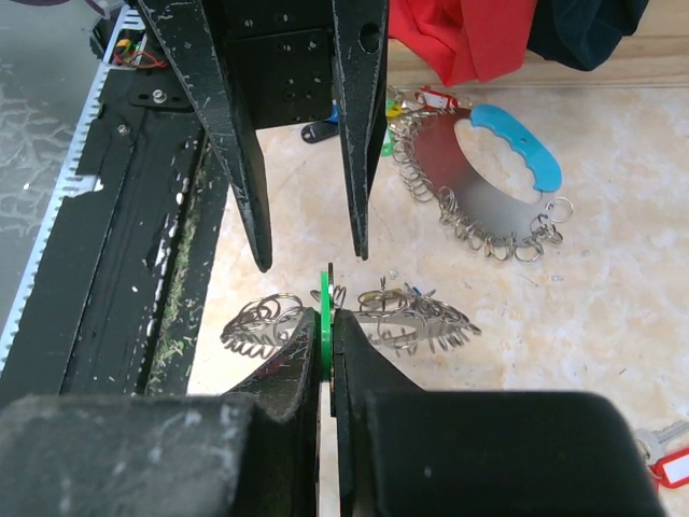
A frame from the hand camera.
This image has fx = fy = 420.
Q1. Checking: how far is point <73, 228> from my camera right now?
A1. 391 millimetres

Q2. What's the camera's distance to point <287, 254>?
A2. 387 millimetres

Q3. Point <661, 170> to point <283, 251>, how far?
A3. 376 millimetres

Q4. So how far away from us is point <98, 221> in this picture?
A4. 394 millimetres

